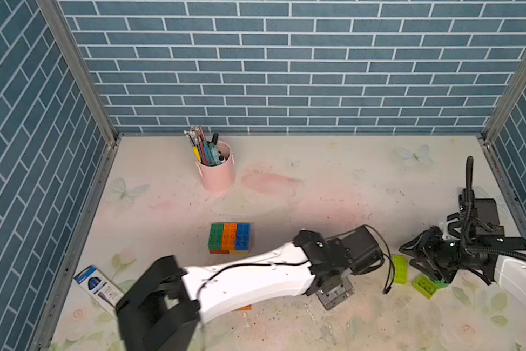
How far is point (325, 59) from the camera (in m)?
1.062
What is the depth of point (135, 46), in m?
1.038
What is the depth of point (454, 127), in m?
1.266
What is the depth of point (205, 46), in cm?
103.4
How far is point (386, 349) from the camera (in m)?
0.842
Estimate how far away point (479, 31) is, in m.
1.007
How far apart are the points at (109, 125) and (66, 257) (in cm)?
41.4
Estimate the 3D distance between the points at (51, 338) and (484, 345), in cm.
92.4
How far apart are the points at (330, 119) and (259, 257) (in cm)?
77.5
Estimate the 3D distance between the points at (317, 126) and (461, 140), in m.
0.452
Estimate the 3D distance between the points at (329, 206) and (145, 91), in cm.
62.0
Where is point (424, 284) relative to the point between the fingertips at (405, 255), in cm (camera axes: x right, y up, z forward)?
5.3, -7.5, 3.1
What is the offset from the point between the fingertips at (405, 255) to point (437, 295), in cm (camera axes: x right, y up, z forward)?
8.4, -10.0, 3.3
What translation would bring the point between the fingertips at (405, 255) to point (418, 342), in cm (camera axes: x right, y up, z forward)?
2.0, -18.1, -2.9
